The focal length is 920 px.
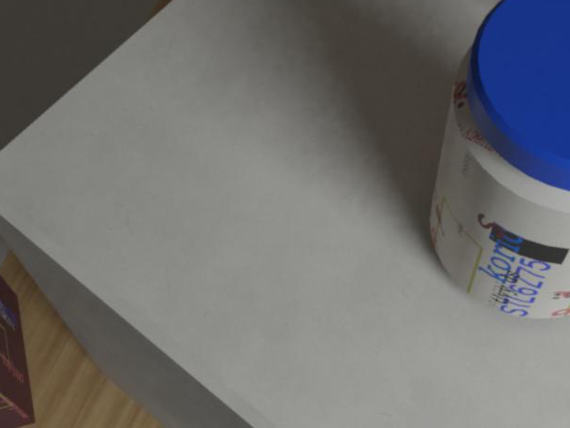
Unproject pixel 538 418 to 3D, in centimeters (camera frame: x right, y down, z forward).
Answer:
(9.2, 7.4, 33.0)

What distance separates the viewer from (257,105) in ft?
1.310

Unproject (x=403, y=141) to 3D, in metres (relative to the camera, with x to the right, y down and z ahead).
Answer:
(0.050, -0.030, 0.387)

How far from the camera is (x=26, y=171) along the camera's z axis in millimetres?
390

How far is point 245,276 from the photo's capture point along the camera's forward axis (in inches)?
14.27

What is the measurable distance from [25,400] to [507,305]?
0.367m

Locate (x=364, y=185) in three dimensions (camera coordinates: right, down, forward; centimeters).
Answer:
(3.3, -1.2, 37.8)

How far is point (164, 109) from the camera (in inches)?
15.78

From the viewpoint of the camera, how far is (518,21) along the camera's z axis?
10.88 inches

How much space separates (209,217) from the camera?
0.375 meters

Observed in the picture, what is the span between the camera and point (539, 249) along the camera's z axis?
29.2cm

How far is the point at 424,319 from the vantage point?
35.0 cm

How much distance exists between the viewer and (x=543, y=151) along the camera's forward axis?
0.255m
